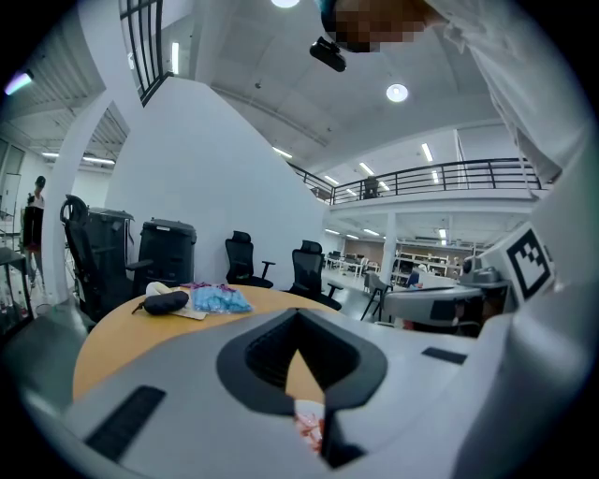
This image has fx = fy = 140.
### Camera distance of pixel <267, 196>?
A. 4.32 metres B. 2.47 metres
B. 2.47 metres

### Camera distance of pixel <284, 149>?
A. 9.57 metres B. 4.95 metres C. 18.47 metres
B. 4.95 metres

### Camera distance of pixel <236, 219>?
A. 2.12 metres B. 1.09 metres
A. 2.12 metres

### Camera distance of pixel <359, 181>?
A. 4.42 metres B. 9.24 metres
A. 4.42 metres

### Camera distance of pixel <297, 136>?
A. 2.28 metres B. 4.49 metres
B. 4.49 metres

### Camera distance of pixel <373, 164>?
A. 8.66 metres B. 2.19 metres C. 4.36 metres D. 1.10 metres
C. 4.36 metres

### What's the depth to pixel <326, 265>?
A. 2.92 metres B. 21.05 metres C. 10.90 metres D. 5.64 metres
D. 5.64 metres

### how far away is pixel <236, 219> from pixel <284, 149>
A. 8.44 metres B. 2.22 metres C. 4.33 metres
C. 4.33 metres

